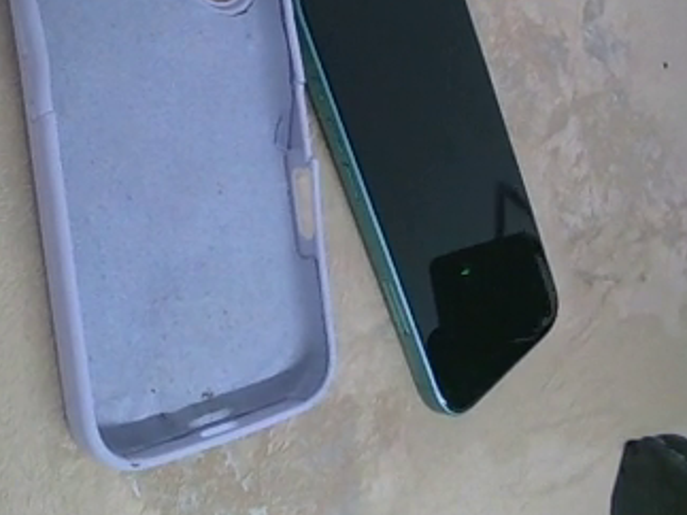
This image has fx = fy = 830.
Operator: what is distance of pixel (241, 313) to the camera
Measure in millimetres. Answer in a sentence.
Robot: Pixel (241, 313) lies at roughly 217 millimetres from the camera.
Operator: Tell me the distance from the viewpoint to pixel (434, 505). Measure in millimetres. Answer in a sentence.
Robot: Looking through the camera, pixel (434, 505) is about 273 millimetres away.
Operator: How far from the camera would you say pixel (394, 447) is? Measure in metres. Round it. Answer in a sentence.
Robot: The z-distance from the camera to pixel (394, 447) is 0.26 metres.
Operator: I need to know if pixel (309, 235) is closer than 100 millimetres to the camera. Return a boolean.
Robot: false
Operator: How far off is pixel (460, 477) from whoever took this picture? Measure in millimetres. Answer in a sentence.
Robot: The distance from the camera to pixel (460, 477) is 282 millimetres.
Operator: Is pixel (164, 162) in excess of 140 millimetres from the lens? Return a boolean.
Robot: true
